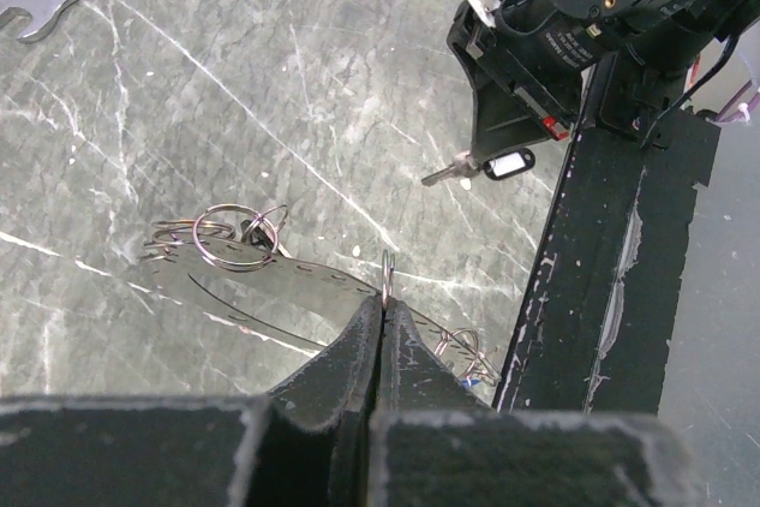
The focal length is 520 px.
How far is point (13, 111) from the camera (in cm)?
39.7
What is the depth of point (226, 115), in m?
0.42
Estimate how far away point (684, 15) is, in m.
0.40
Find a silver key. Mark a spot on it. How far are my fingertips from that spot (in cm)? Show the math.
Where the fingertips would meet: at (388, 309), depth: about 14.9 cm
Silver key: at (461, 170), depth: about 42.9 cm
Forward = object depth - fingertip depth = 42.9 - 14.9 = 28.0 cm
Right of the fingertips: about 4.9 cm
Down from the fingertips: about -8.2 cm
Distance = sqrt(forward^2 + right^2 + down^2) = sqrt(28.0^2 + 4.9^2 + (-8.2)^2) = 29.6 cm
